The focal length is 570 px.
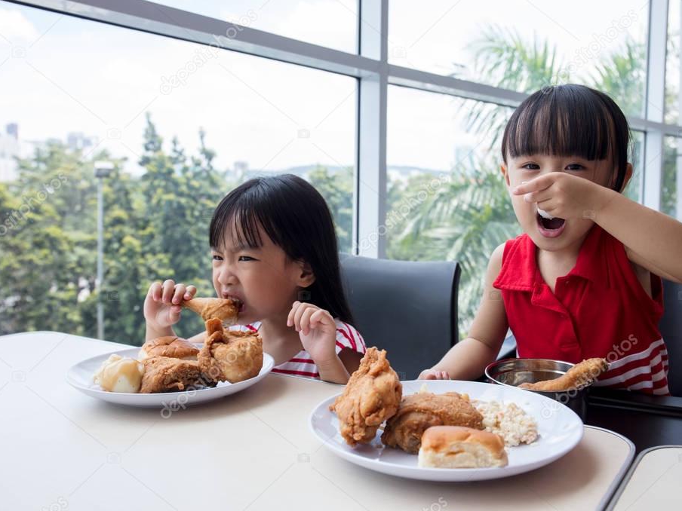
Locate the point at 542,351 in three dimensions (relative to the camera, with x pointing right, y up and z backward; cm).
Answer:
(49, -24, -139)

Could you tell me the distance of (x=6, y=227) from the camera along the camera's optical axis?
2.07 m

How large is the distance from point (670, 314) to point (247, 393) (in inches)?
41.8

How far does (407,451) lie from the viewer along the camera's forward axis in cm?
66

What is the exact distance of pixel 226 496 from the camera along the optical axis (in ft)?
1.92

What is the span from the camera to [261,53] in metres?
2.01

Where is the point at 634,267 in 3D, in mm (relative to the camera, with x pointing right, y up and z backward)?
(689, -28, -1323)

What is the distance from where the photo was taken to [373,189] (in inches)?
93.8

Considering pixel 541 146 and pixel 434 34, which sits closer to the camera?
pixel 541 146

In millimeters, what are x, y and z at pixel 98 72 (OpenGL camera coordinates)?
(-865, 653, -2071)

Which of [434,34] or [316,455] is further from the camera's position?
[434,34]

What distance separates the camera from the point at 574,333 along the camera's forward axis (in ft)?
4.34

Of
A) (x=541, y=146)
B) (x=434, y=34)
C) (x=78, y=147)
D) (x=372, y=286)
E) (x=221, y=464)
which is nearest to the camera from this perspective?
(x=221, y=464)

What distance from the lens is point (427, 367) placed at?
57.0 inches

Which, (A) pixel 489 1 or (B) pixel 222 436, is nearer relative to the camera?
(B) pixel 222 436

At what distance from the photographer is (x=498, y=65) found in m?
3.10

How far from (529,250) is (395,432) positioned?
0.91m

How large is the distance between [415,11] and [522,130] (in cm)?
150

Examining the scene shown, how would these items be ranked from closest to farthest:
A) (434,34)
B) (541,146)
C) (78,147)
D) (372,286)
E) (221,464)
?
(221,464) → (541,146) → (372,286) → (78,147) → (434,34)

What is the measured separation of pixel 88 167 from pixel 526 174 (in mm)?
1763

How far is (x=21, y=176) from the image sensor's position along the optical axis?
6.97ft

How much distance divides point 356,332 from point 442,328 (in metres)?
0.22

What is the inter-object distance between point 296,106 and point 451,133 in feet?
3.17
